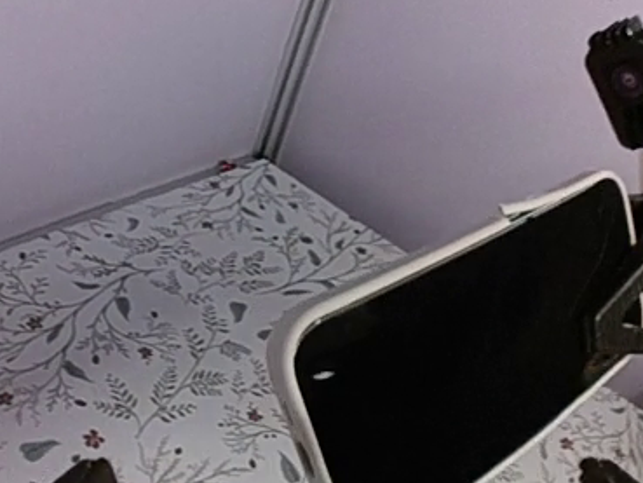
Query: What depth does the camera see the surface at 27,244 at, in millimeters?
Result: The range from the camera to the surface at 27,244 is 573 mm.
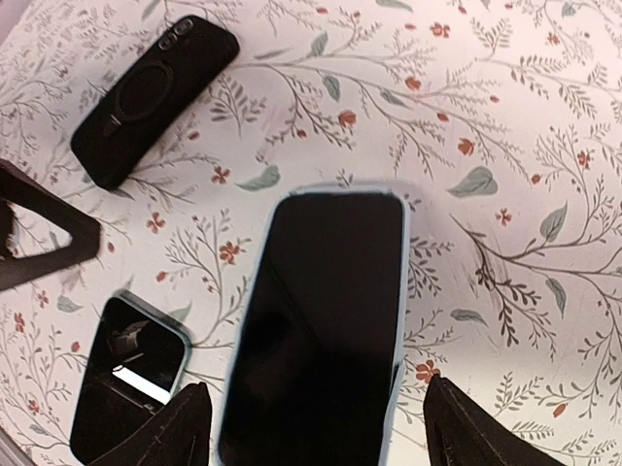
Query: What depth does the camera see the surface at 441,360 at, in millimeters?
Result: The range from the camera to the surface at 441,360 is 169 mm.
